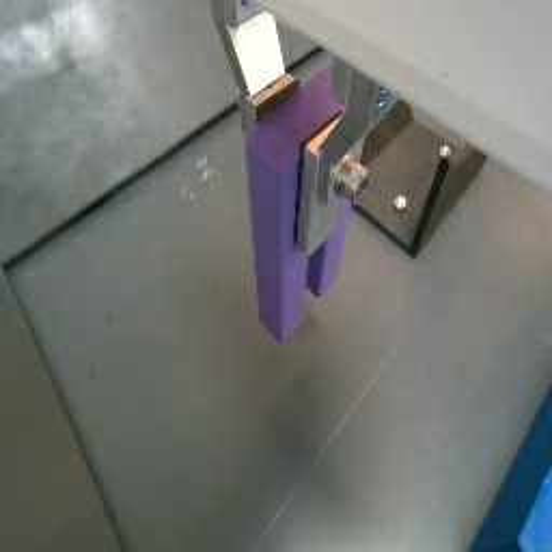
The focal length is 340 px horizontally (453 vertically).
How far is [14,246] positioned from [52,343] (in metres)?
0.081

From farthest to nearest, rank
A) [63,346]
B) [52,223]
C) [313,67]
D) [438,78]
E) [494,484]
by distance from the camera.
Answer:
1. [313,67]
2. [52,223]
3. [63,346]
4. [494,484]
5. [438,78]

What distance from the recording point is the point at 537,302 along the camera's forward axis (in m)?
0.253

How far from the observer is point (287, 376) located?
0.756ft

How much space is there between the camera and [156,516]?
192 millimetres

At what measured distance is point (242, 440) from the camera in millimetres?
211

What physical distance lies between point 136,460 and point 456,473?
0.634 ft

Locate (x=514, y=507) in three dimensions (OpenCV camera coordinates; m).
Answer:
(0.119, 0.084, 0.163)

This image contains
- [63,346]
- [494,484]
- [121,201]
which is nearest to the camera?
[494,484]

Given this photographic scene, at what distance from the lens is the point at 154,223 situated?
0.982 feet

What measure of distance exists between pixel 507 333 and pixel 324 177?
206 millimetres

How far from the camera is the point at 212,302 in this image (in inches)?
10.20

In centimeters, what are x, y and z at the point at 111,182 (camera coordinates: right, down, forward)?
(-14.5, -6.6, 30.8)

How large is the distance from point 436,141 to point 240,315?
239 millimetres

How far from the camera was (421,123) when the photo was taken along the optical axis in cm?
34.6

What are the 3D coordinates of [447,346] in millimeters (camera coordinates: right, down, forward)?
(126, 36, 238)

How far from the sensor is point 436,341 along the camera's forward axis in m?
0.240

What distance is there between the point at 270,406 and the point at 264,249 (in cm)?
9.8

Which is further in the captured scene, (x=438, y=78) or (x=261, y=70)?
(x=261, y=70)

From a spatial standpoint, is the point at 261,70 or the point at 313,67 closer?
the point at 261,70

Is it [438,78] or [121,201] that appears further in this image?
[121,201]

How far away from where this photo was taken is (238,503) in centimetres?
19.5

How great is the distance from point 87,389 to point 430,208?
0.259 meters
